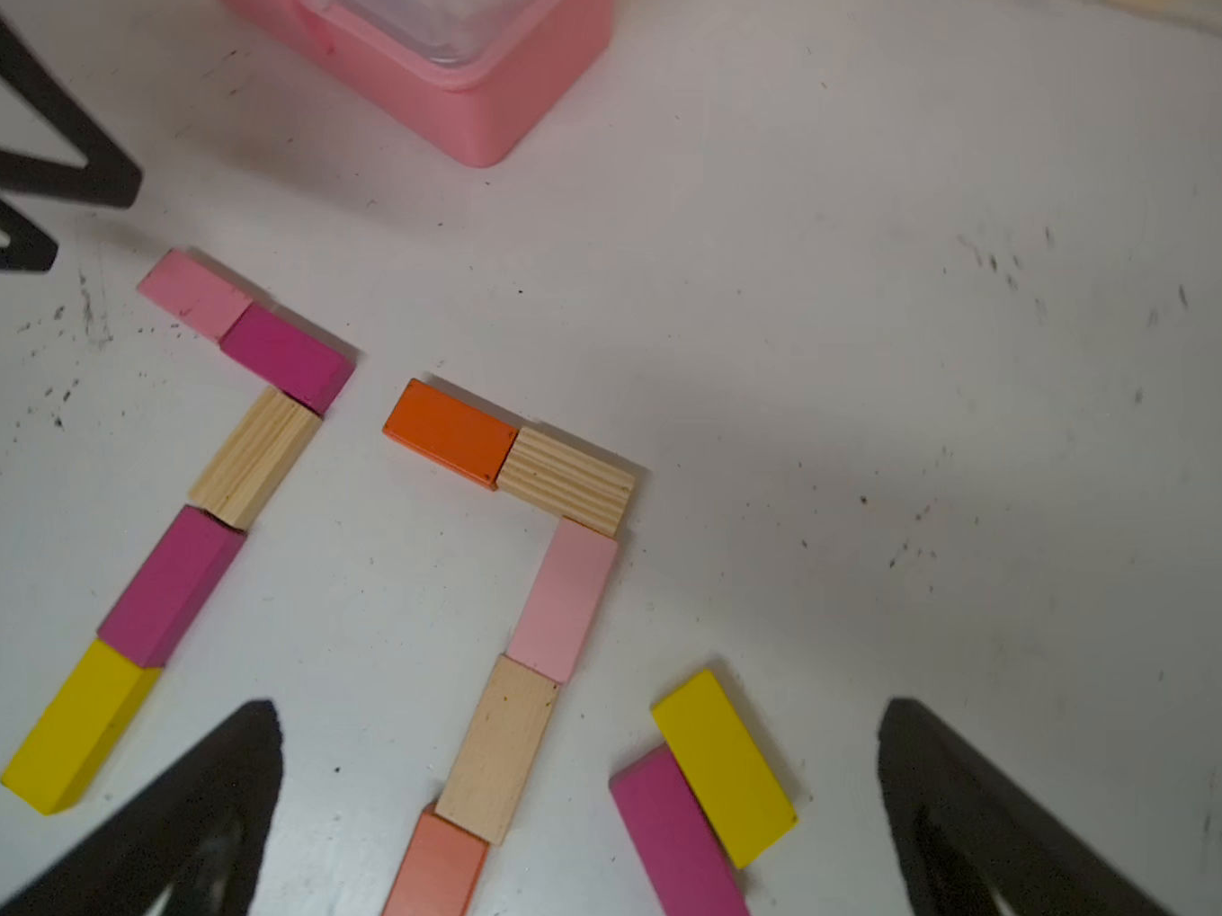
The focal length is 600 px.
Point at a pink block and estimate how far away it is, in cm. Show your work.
Pixel: (682, 858)
Endpoints: (643, 865), (712, 834)
Span in pixels = √((712 − 643)² + (865 − 834)²) = 76 px
Physical span ≈ 2.9 cm
Depth = focal length × physical span ÷ span in pixels = 600 × 2.9 ÷ 76 = 22.9 cm
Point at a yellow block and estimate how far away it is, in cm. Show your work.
Pixel: (724, 768)
Endpoints: (691, 787), (757, 749)
Span in pixels = √((757 − 691)² + (787 − 749)²) = 76 px
Physical span ≈ 3.0 cm
Depth = focal length × physical span ÷ span in pixels = 600 × 3.0 ÷ 76 = 23.7 cm
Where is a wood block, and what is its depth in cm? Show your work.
Pixel: (496, 756)
Endpoints: (466, 737), (533, 764)
Span in pixels = √((533 − 466)² + (764 − 737)²) = 72 px
Physical span ≈ 2.9 cm
Depth = focal length × physical span ÷ span in pixels = 600 × 2.9 ÷ 72 = 24.2 cm
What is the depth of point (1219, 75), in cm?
39.5
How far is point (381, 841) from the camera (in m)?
0.24
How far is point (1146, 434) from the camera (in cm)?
30.7
